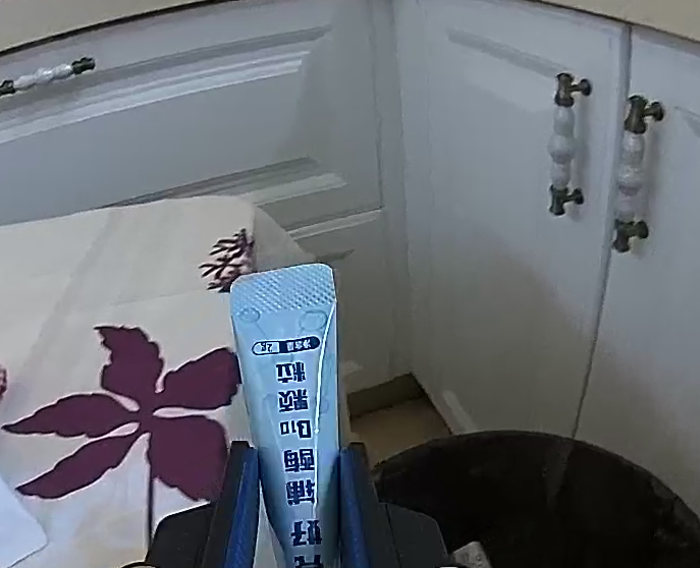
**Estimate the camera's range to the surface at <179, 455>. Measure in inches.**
9.4 inches

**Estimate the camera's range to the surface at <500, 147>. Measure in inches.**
24.1 inches

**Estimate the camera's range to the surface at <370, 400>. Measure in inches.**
42.1 inches

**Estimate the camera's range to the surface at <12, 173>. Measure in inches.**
26.2 inches

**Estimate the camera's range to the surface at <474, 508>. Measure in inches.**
19.2 inches

